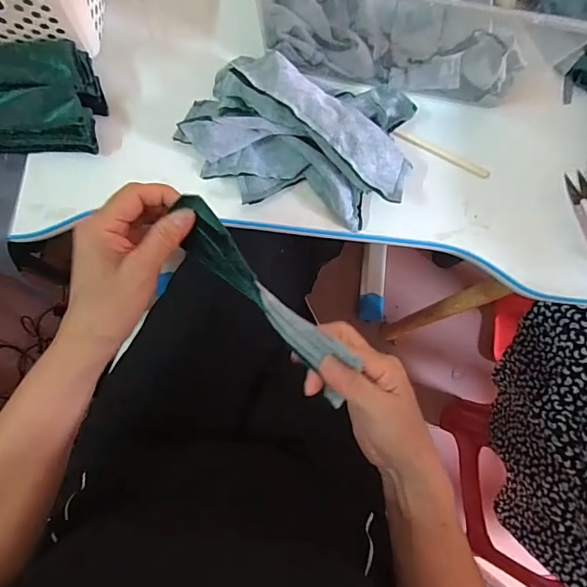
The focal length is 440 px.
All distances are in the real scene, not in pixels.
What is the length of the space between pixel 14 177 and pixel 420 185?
416 millimetres

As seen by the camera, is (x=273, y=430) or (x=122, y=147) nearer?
(x=122, y=147)

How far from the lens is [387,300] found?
112.4 centimetres

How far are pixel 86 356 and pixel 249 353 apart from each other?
24.7 centimetres

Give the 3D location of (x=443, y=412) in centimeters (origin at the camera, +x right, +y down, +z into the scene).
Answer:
(35.3, 28.3, 107.0)

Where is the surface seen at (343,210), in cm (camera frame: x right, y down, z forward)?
(4.8, -8.2, 44.1)

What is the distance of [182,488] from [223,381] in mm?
124

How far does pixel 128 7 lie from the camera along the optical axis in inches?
18.84

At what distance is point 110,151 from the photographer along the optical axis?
44.9 cm

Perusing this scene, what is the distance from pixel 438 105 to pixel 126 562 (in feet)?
1.860

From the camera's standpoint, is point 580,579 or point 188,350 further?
point 580,579

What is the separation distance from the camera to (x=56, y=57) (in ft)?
1.368

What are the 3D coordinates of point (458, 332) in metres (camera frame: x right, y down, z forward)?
(0.409, 0.099, 1.134)

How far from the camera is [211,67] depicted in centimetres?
48.0

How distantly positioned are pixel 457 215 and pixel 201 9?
1.180ft

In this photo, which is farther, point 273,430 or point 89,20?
point 273,430

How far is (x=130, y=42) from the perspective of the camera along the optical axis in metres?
0.468

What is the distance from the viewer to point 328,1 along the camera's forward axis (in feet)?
1.479

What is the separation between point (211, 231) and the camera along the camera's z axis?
32.2cm

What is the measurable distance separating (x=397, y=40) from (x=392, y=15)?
0.028 metres

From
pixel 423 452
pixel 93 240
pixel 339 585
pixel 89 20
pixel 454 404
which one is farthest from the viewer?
pixel 454 404

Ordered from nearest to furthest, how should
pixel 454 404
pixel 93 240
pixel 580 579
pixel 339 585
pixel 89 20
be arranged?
pixel 93 240, pixel 89 20, pixel 339 585, pixel 580 579, pixel 454 404

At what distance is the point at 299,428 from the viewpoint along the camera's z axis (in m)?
0.531
